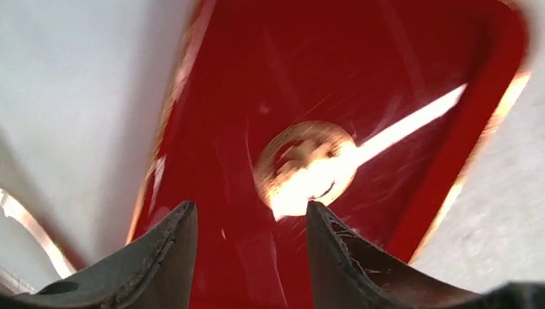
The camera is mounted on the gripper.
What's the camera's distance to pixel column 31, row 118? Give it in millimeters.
205

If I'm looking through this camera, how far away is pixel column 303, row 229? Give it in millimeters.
255

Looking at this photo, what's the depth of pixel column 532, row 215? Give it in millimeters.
280

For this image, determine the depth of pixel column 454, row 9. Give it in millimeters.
215

